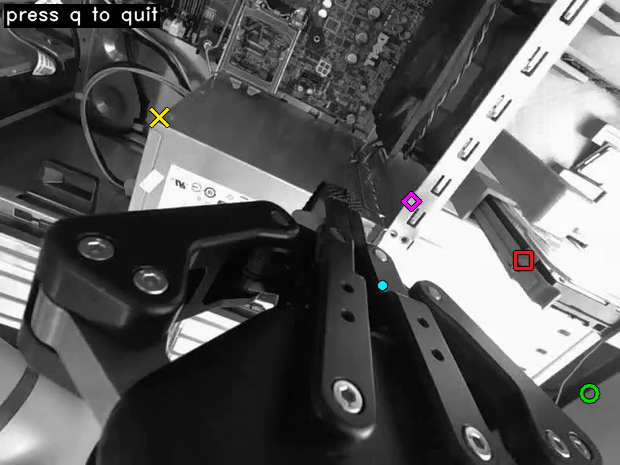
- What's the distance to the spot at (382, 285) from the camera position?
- 4.3 inches
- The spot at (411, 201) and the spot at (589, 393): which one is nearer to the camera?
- the spot at (411, 201)
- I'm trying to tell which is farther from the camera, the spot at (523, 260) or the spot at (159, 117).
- the spot at (523, 260)
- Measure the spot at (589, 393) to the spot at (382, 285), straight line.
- 87.4 inches
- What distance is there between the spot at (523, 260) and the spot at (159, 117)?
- 10.1 inches
